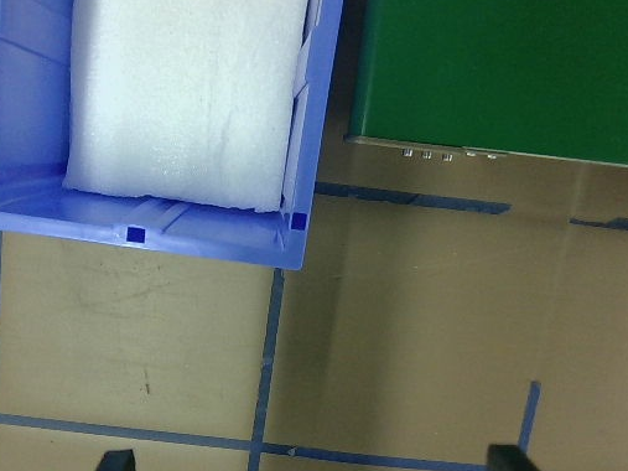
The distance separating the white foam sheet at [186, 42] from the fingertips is 34.1cm.
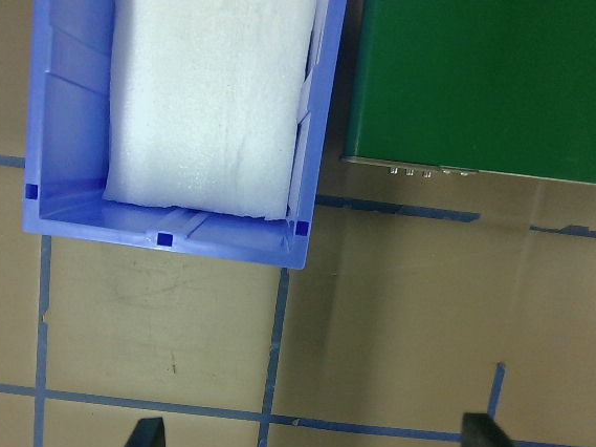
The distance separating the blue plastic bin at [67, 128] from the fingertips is 29.9cm.
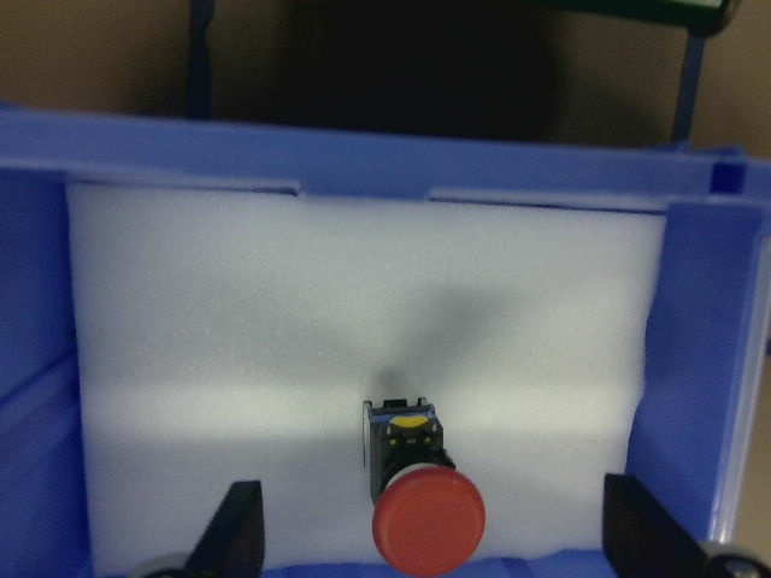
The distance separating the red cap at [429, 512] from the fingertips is 2.7cm.
